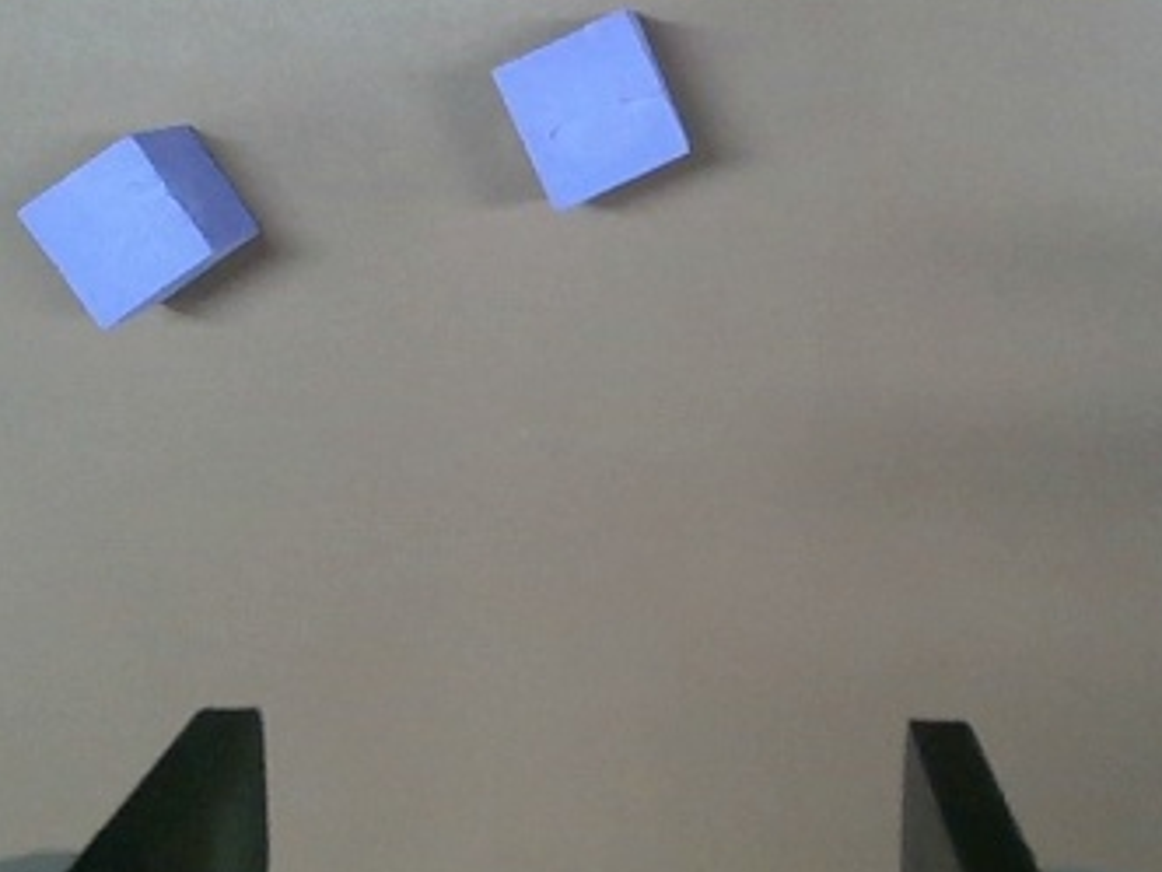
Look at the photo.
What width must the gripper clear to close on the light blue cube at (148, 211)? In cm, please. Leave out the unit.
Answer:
7.7
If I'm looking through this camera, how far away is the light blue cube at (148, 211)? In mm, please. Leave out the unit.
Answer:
549
